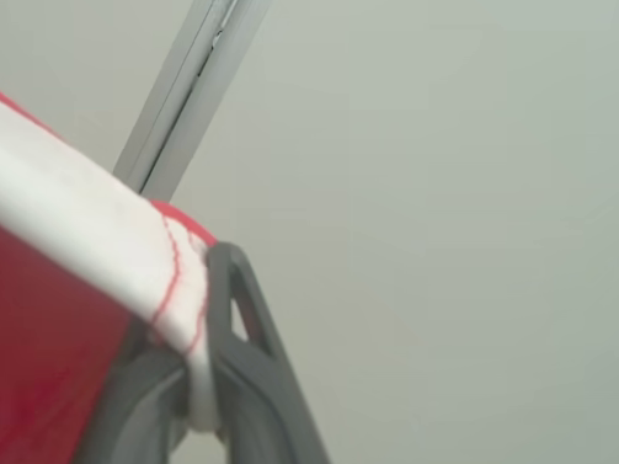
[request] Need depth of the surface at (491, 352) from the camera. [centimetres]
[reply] approximately 69.9 centimetres
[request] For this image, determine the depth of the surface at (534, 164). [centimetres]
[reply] approximately 67.0 centimetres
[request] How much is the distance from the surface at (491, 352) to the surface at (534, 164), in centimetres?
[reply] approximately 20.3 centimetres
